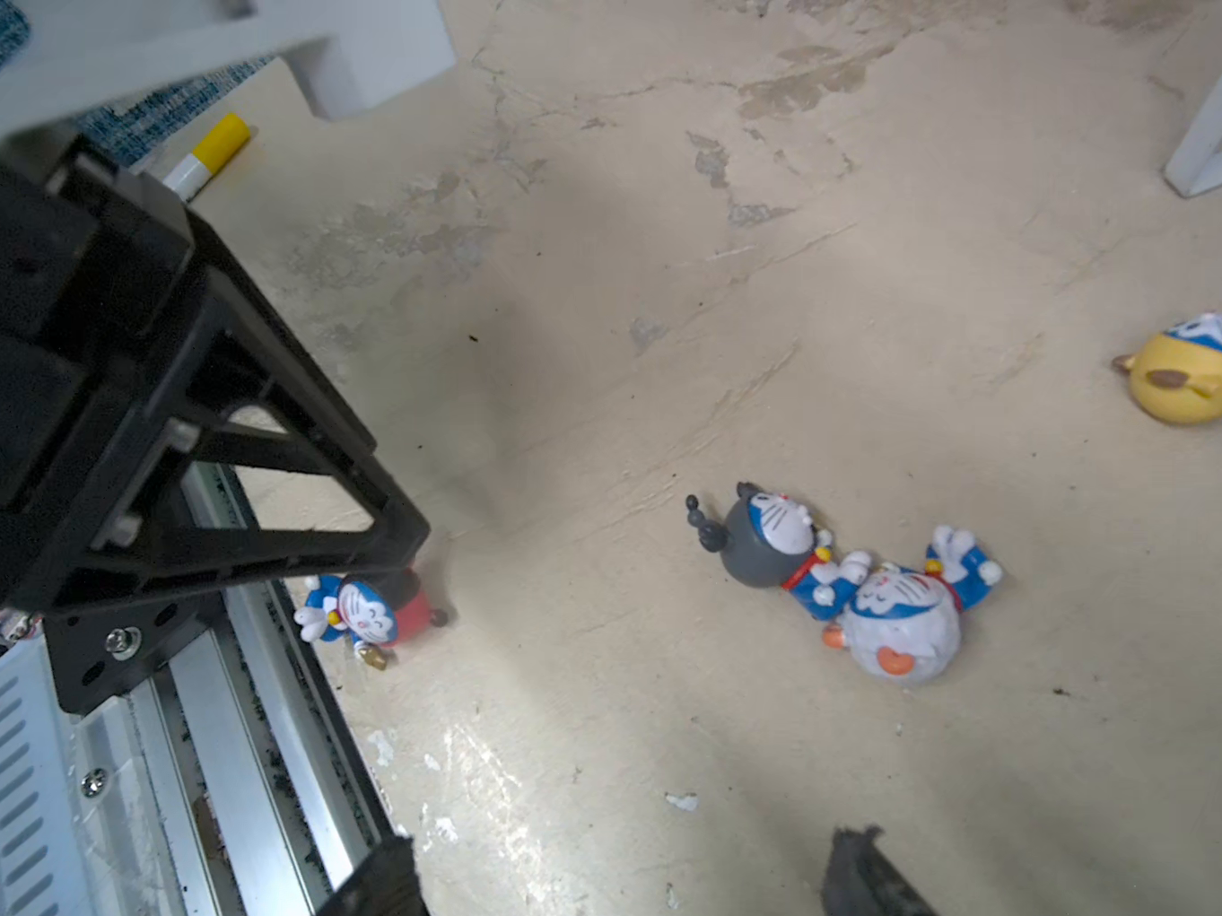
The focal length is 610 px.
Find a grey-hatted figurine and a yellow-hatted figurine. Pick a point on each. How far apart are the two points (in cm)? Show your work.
Grey-hatted figurine: pixel (771, 544), depth ≈ 17.9 cm
Yellow-hatted figurine: pixel (1201, 371), depth ≈ 17.0 cm
Offset across the image ≈ 12.7 cm
Depth offset = 17.9 - 17.0 = 0.9 cm
Total distance = √(offset across the image² + depth offset²) = √(12.7² + 0.9²) = 12.7 cm
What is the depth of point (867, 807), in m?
0.172
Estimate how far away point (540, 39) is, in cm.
35.2
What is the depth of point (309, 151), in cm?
36.5
